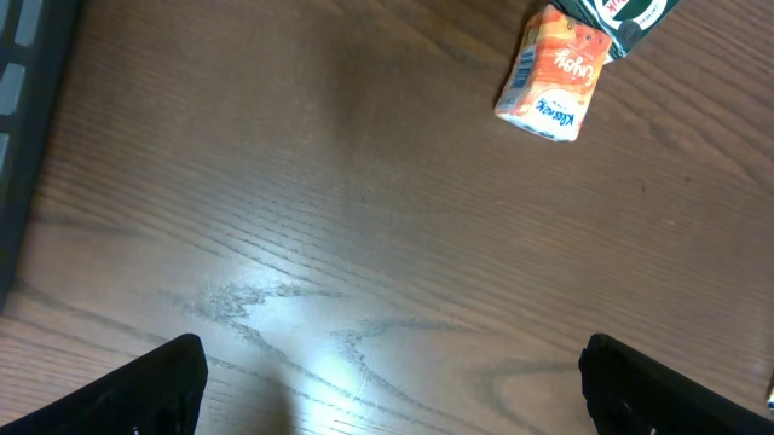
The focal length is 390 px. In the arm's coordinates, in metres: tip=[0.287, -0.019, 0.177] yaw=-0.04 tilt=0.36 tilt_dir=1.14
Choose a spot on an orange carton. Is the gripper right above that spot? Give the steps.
Orange carton: pixel (544, 102)
Where the gripper would land: (349, 234)
Error right in the picture ≈ 0.123 m
Error up in the picture ≈ 0.091 m
Picture right, in the arm's axes = (cos(yaw), sin(yaw)) = (cos(-0.04), sin(-0.04)) = (0.999, -0.040)
Picture up, in the arm's axes = (-sin(yaw), cos(yaw)) = (0.040, 0.999)
Move = error right · picture right + error up · picture up = 0.123 · (0.999, -0.040) + 0.091 · (0.040, 0.999) = (0.127, 0.086) m
Goal = tip + move = (0.287, -0.019) + (0.127, 0.086) = (0.414, 0.067) m
Distance to move = √(0.127² + 0.086²) = 0.153 m
Lined up (within 0.02 m)? 0.153 ≥ 0.02, so no
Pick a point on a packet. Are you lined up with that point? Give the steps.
Packet: pixel (627, 18)
Where the gripper would land: (349, 234)
Error right in the picture ≈ 0.179 m
Error up in the picture ≈ 0.146 m
Picture right, in the arm's axes = (cos(yaw), sin(yaw)) = (cos(-0.04), sin(-0.04)) = (0.999, -0.040)
Picture up, in the arm's axes = (-sin(yaw), cos(yaw)) = (0.040, 0.999)
Move = error right · picture right + error up · picture up = 0.179 · (0.999, -0.040) + 0.146 · (0.040, 0.999) = (0.185, 0.139) m
Goal = tip + move = (0.287, -0.019) + (0.185, 0.139) = (0.472, 0.120) m
Distance to move = √(0.185² + 0.139²) = 0.231 m
Lined up (within 0.02 m)? 0.231 ≥ 0.02, so no
